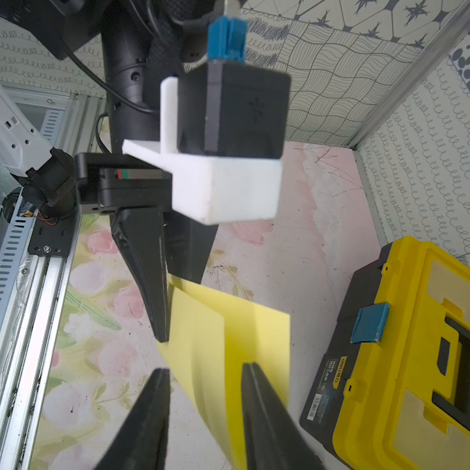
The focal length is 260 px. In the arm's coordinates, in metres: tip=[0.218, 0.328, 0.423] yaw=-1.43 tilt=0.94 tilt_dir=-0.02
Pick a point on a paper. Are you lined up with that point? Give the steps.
Paper: at (205, 355)
Where the gripper would land, going straight down: (189, 376)
Gap right in the picture ≈ 0.005 m
Gap up in the picture ≈ 0.008 m
Picture right, in the arm's axes = (cos(yaw), sin(yaw)) = (cos(-1.43), sin(-1.43)) = (0.140, -0.990)
Picture up, in the arm's axes = (-sin(yaw), cos(yaw)) = (0.990, 0.140)
Move = gap right × picture right + gap up × picture up = 0.005 × (0.140, -0.990) + 0.008 × (0.990, 0.140) = (0.009, -0.004) m
Goal = tip + move = (0.218, 0.328) + (0.009, -0.004) = (0.227, 0.324) m
Length of the move = √(0.009² + (-0.004)²) = 0.010 m
Lined up (within 0.02 m)? 0.010 < 0.02, so yes
